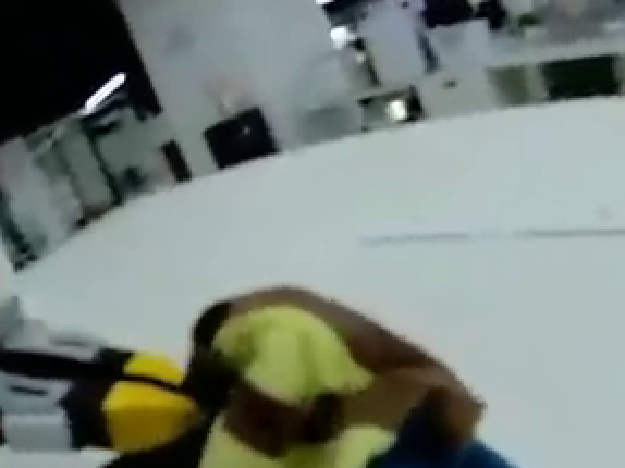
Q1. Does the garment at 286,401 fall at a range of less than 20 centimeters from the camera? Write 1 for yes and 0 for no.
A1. 1

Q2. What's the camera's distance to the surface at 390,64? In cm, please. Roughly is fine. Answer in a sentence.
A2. Looking through the camera, the surface at 390,64 is about 237 centimeters away.

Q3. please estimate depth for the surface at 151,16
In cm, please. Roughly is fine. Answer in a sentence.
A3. The depth of the surface at 151,16 is 290 centimeters.

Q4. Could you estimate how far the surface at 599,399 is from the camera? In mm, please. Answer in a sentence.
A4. The depth of the surface at 599,399 is 193 millimeters.

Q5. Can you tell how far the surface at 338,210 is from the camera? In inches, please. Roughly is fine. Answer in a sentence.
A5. From the viewpoint of this photo, the surface at 338,210 is 25 inches away.

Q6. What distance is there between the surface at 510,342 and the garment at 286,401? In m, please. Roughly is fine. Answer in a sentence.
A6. The estimated distance from the garment at 286,401 to the surface at 510,342 is 0.19 meters.

